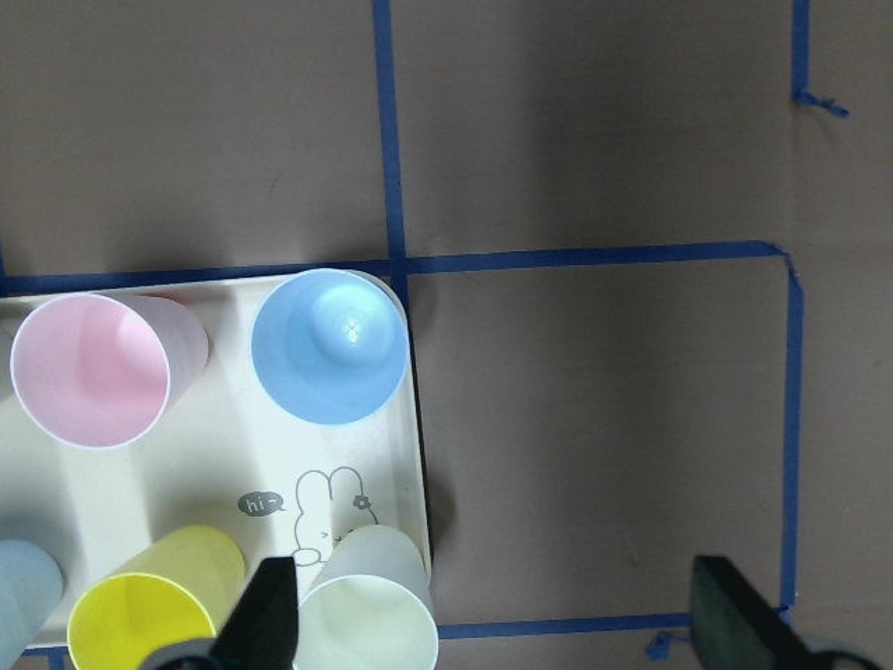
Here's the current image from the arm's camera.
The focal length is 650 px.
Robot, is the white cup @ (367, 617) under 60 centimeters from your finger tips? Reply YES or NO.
YES
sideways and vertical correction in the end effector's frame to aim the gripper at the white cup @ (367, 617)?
6.5 centimeters left and 14.3 centimeters down
